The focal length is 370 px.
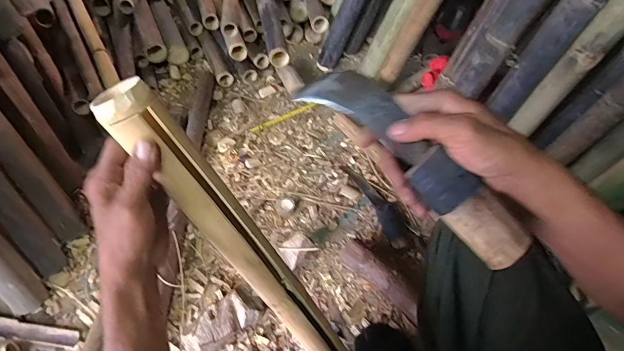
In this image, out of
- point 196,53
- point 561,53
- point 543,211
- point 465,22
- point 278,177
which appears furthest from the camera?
point 196,53

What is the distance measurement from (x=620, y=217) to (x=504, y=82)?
1.904 ft

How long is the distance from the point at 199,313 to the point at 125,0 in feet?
3.48

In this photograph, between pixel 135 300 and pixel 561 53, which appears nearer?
pixel 135 300

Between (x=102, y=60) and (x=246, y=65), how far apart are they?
1.452 ft

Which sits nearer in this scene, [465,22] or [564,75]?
[564,75]

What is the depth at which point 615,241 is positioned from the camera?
0.32 meters

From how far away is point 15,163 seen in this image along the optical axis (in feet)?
2.72

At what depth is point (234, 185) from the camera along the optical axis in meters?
1.00

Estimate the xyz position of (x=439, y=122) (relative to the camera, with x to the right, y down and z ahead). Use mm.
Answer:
(106, -44, 306)

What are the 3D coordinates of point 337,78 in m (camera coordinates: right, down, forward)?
(0.024, -0.092, 0.347)

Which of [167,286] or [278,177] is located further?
[278,177]

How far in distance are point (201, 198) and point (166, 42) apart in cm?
111.1

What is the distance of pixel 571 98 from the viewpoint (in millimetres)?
831

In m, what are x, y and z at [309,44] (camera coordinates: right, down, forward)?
(-0.008, -0.488, 1.370)

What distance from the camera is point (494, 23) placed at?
801mm

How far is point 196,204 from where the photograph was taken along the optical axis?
0.40m

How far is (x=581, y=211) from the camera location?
0.32 m

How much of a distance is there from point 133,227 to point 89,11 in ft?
4.79

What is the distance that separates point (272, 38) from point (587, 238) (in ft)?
3.23

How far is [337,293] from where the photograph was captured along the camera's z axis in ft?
2.67

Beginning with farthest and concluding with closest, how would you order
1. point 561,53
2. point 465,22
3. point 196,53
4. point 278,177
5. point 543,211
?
point 196,53
point 465,22
point 278,177
point 561,53
point 543,211

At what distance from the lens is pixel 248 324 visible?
2.476 ft
